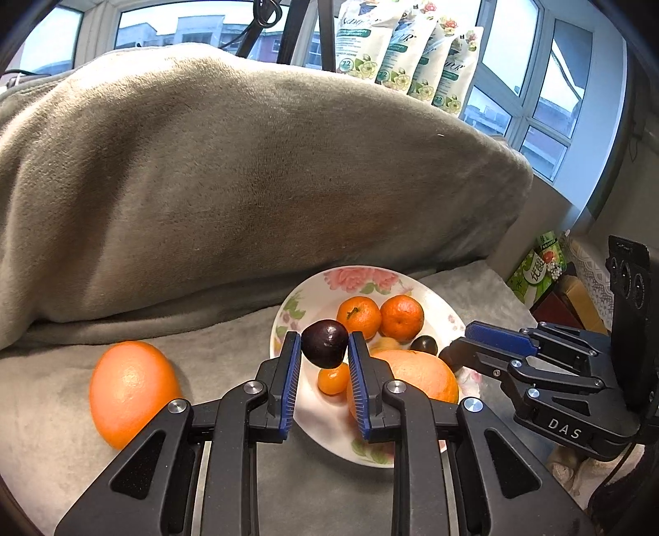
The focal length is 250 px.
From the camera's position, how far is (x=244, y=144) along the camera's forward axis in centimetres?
11.5

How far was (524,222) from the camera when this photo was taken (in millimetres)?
411

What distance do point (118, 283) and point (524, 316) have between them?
1.535 ft

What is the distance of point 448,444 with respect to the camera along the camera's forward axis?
0.06 m

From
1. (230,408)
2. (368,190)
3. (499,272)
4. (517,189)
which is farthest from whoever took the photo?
(499,272)

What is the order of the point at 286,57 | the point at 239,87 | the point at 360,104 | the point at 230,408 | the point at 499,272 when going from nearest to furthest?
the point at 230,408
the point at 239,87
the point at 360,104
the point at 286,57
the point at 499,272

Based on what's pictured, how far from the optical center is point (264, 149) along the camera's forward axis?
0.12 metres

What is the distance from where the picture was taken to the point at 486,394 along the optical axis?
0.19m

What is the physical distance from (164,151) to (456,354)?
21.1cm

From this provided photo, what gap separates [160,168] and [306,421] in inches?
6.58

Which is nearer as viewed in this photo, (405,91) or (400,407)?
(400,407)

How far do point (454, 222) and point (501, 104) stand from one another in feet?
5.27

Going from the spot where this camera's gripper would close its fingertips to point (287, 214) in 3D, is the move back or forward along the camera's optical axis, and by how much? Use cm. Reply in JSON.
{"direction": "forward", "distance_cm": 2.8}

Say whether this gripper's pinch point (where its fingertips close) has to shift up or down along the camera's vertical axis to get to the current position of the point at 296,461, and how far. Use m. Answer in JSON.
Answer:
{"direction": "down", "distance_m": 0.089}

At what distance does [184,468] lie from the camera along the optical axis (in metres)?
0.05

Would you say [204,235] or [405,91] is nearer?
[204,235]

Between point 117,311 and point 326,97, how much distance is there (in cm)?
21.4

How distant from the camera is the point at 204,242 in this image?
14.1 cm

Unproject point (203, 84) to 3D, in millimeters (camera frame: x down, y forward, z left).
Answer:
(-96, 91, 62)

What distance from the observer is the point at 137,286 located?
0.14m

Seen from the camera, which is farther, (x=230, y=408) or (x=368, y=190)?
(x=368, y=190)

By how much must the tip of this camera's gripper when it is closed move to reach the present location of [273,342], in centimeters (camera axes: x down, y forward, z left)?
(1.2, 3.3, 3.4)

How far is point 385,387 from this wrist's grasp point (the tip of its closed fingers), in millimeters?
57

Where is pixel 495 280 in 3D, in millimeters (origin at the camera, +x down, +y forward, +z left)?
(12, 331, -268)

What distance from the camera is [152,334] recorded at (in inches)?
6.75

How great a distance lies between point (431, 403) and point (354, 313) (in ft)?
0.42

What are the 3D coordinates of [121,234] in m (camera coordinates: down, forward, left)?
(-0.024, 0.116, 0.124)
